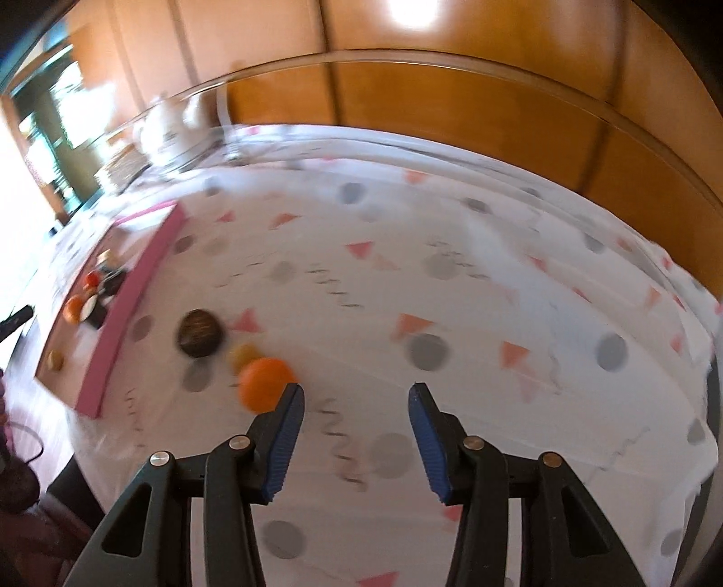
Work out whether the kettle located at <174, 130> or the spot at pixel <483, 463> is the more distant one. Tell me briefly. Answer: The kettle located at <174, 130>.
Length of the straight line joining the spot at pixel <470, 239> and the orange located at <265, 384>? Tell me briefly. Answer: Around 22.3 cm.
Estimate depth: the orange located at <265, 384>. Tell me briefly. Answer: Maybe 16.4 cm.
I want the one farther from the camera, the spot at pixel <367, 177> or the spot at pixel <232, 365>. Tell me briefly. Answer: The spot at pixel <367, 177>.
How far into the scene is the spot at pixel <476, 416>, counting from the camera? Tell me briefly. Answer: About 17.2 cm from the camera.
i need the depth for the spot at pixel <155, 416>
Tell me briefly. Answer: Its depth is about 18.2 cm.
